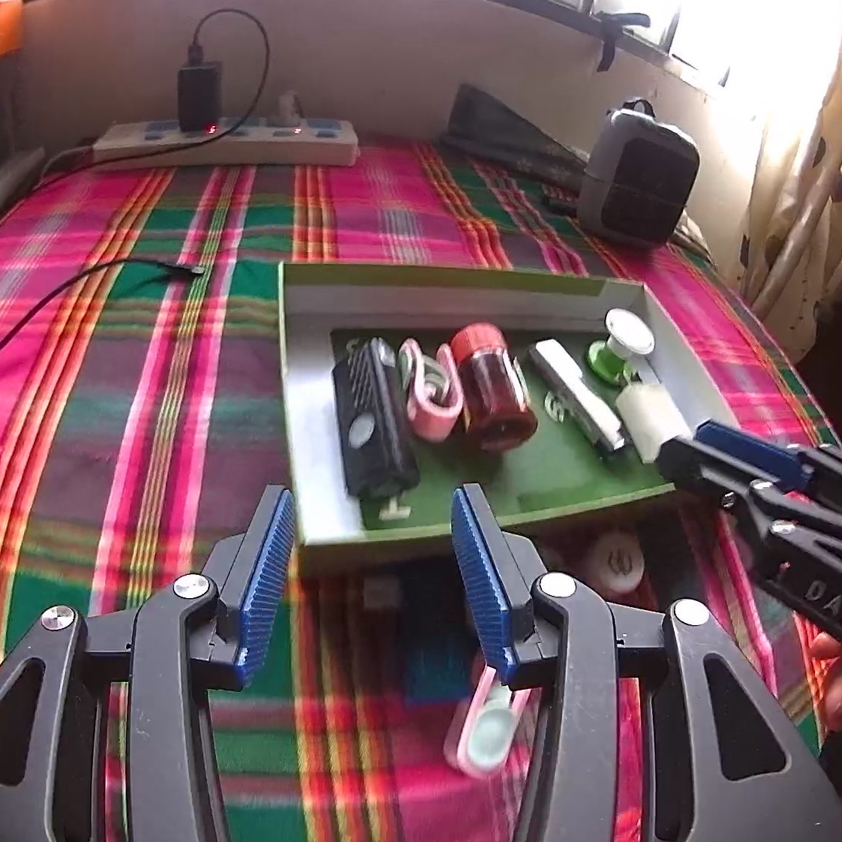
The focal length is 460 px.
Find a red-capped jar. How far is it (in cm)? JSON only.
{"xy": [497, 414], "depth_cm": 18.7}
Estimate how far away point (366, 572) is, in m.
0.153
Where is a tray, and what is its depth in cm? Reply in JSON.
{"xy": [555, 479], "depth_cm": 20.1}
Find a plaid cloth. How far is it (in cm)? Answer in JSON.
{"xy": [121, 438], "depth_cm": 18.3}
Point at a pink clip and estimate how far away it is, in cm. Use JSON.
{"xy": [430, 418], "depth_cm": 19.6}
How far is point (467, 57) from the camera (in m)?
0.426
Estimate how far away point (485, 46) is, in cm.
41.6
